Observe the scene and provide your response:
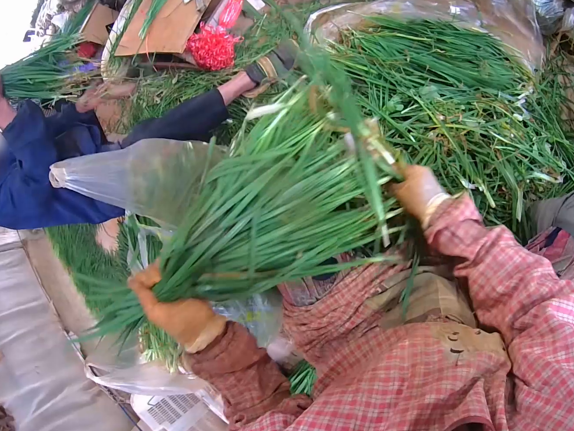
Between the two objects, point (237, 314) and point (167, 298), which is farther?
point (237, 314)

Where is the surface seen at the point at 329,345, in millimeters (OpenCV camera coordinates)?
(63, 205, 382)

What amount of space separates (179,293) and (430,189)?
0.339m

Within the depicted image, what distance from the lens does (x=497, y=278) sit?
222mm

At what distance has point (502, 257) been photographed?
0.728 ft

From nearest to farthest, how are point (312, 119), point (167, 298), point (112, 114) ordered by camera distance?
1. point (167, 298)
2. point (312, 119)
3. point (112, 114)

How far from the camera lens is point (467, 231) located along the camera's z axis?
270 millimetres

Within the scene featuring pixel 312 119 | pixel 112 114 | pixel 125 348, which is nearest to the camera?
pixel 312 119

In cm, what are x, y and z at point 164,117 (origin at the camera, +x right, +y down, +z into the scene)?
(-31.6, -24.8, 59.7)

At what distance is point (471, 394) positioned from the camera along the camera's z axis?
0.136 metres

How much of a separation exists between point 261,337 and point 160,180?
0.464 meters

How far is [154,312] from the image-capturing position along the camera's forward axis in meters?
0.267

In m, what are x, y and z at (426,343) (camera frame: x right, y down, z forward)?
(0.138, 0.129, 0.219)

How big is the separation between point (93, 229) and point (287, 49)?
1518mm

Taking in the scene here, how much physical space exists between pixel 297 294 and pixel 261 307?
28.3 centimetres

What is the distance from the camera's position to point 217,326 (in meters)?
0.283

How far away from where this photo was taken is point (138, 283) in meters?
0.276

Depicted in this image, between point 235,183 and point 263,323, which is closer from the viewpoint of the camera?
point 235,183

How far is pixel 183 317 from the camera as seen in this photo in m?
0.275

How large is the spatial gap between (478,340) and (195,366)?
0.308 m

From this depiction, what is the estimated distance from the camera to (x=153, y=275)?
27.6cm

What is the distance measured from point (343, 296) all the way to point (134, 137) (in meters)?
0.614
